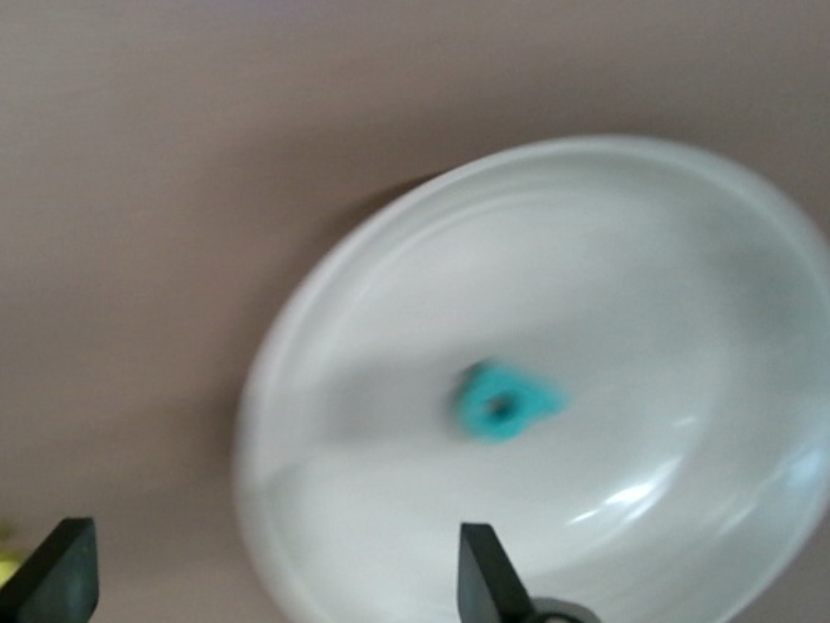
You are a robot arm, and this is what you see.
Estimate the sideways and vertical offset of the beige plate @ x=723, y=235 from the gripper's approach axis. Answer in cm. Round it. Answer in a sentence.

Aligning the claw with the beige plate @ x=723, y=235 in the tool frame takes 13 cm to the right and 8 cm up.

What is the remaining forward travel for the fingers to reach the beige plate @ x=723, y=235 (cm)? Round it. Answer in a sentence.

Moving straight along its axis, the tool tip reaches the level of the beige plate @ x=723, y=235 after 4 cm.

